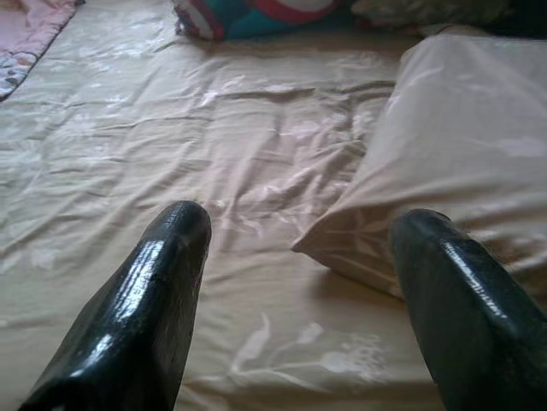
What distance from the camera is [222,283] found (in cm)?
42.5

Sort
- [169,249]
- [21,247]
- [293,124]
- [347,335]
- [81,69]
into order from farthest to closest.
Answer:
1. [81,69]
2. [293,124]
3. [21,247]
4. [347,335]
5. [169,249]

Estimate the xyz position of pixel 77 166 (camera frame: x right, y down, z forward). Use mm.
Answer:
(-333, -64, 573)

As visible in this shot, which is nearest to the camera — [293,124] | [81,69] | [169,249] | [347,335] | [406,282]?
[169,249]

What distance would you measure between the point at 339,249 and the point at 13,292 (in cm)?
39.8

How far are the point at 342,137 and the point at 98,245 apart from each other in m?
0.442

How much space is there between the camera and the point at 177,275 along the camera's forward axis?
70 millimetres

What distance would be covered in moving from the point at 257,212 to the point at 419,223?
0.419 m

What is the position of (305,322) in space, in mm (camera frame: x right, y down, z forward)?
(35, 134, 390)

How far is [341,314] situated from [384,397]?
3.65 inches

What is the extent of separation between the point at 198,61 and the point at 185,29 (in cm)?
15.8

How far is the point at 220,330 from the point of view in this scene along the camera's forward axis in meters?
0.385

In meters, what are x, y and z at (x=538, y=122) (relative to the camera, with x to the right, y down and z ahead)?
(0.363, -0.112, 0.465)

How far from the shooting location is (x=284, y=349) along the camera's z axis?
0.370 metres

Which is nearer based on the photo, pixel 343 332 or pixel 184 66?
pixel 343 332

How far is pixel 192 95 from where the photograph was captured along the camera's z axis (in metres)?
0.738

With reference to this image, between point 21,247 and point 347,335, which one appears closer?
point 347,335

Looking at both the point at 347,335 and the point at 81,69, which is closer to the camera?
the point at 347,335

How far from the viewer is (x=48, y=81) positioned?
0.770m

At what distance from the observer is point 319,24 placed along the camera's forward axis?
37.00 inches

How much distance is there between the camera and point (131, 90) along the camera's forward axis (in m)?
0.750

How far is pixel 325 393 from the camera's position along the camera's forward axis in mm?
347

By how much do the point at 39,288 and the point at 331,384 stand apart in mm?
361
